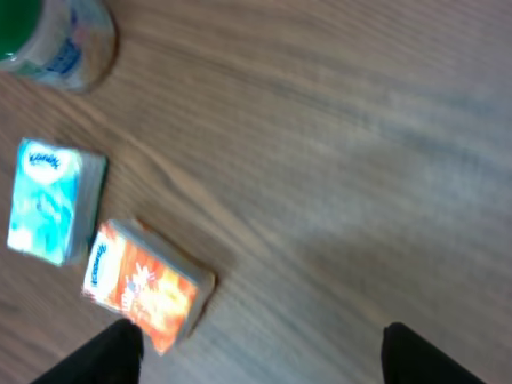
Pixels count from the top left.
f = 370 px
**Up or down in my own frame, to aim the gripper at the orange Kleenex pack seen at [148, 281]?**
Down.

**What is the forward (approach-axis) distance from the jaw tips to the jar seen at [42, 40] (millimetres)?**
146 millimetres.

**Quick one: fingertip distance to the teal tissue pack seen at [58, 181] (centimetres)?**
19.6 centimetres.

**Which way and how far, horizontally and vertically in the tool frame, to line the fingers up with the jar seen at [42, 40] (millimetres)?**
Left: 124 millimetres; up: 69 millimetres.

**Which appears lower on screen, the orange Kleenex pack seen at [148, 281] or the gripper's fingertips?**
The gripper's fingertips.

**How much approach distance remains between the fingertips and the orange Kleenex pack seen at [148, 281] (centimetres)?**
10.2 centimetres.

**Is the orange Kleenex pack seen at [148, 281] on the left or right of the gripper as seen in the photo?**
Left.

